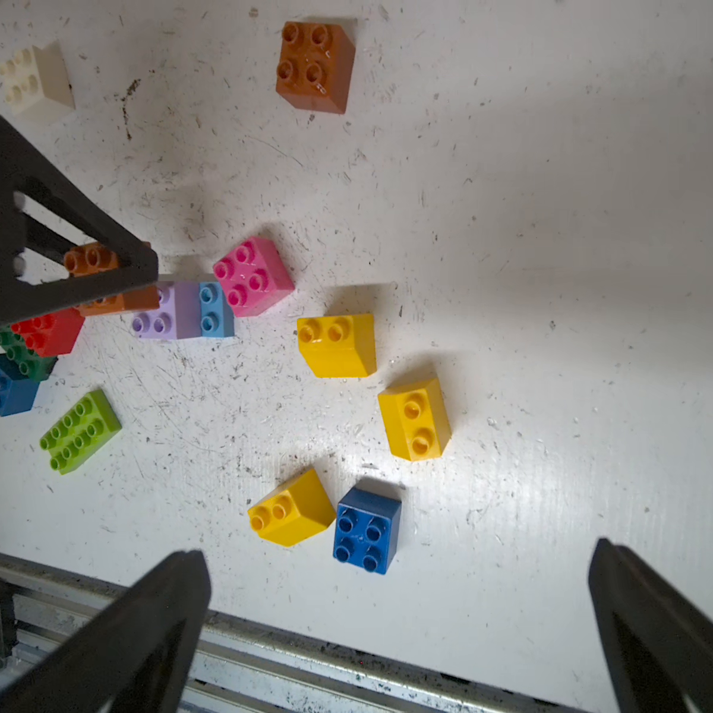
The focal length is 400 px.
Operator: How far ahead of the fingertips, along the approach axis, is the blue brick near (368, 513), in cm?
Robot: The blue brick near (368, 513): 9.2 cm.
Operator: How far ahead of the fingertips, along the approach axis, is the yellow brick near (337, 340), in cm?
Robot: The yellow brick near (337, 340): 11.3 cm.
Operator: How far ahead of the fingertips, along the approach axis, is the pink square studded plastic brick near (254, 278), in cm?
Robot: The pink square studded plastic brick near (254, 278): 14.8 cm.
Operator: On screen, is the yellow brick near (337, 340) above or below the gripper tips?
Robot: The yellow brick near (337, 340) appears above the gripper tips in the picture.
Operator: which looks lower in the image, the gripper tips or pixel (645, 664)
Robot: Pixel (645, 664) is lower in the image.
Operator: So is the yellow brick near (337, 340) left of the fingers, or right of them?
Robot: Pretty sure it's left.
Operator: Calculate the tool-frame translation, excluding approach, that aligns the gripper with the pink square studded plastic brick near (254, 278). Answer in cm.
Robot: In the gripper's own frame, pointing the fingers straight at the pink square studded plastic brick near (254, 278) calls for a shift of 7.6 cm to the left and 2.3 cm up.
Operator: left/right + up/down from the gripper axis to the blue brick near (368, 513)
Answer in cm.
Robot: To line the gripper up with the blue brick near (368, 513) in its own frame, it should move 1.3 cm to the left and 8.2 cm down.
